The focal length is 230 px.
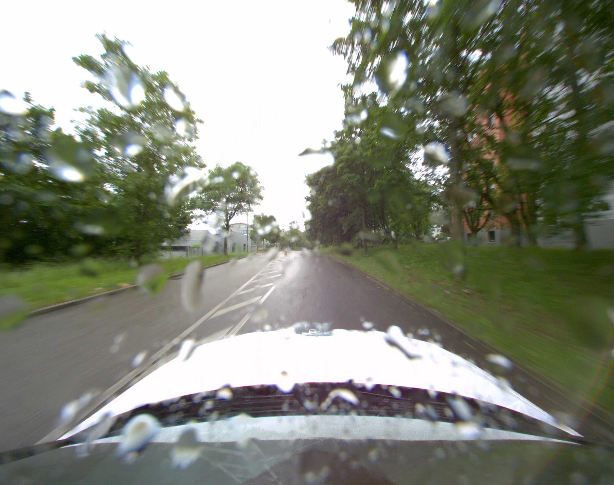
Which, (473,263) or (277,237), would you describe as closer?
(473,263)

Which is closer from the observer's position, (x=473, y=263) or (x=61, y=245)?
(x=473, y=263)

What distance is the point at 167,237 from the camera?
1430 cm

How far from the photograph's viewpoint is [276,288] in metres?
7.58

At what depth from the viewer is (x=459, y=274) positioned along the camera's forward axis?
254 inches

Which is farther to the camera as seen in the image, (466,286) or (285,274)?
(285,274)

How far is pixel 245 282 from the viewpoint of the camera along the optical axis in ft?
28.8

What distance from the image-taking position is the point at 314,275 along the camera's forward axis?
10583 millimetres

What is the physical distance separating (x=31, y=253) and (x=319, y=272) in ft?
75.6

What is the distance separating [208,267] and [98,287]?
742cm

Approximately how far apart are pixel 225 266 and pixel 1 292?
9.16 m

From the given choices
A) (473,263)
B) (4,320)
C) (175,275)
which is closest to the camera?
(4,320)

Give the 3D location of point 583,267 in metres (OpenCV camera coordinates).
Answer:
(7.75, 0.70, 6.37)

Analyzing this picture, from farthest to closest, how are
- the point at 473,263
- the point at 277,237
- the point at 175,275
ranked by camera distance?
the point at 277,237 > the point at 175,275 > the point at 473,263

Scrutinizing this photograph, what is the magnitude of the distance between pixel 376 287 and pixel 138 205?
14408mm

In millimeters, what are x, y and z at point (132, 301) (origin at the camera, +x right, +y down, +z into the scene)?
(-4617, 1535, 6255)

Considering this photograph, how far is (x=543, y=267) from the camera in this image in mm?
6646

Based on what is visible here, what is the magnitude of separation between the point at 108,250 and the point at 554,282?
33690 millimetres

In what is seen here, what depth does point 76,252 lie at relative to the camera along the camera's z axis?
22124mm

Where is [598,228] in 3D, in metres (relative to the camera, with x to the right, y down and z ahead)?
(23.95, -1.16, 18.62)

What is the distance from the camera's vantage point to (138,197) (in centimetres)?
1372

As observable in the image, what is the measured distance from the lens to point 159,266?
13.3 meters

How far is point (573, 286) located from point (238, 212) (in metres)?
27.3
